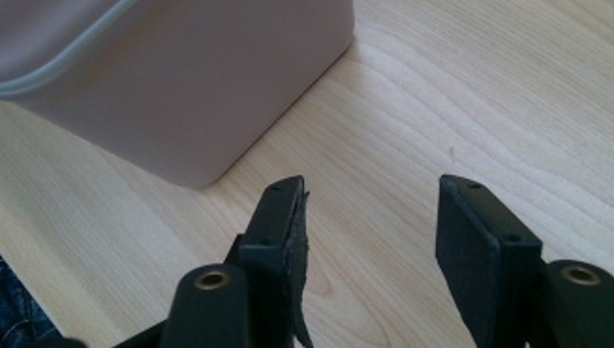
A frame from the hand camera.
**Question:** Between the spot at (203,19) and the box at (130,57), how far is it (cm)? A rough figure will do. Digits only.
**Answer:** 3

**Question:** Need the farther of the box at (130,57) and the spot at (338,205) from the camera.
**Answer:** spot at (338,205)

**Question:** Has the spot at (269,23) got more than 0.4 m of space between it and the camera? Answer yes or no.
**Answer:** No.

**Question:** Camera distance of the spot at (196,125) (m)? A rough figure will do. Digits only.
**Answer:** 0.19

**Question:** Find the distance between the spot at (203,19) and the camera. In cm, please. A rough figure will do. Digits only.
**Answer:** 15

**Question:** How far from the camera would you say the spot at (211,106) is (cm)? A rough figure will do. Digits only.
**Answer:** 19

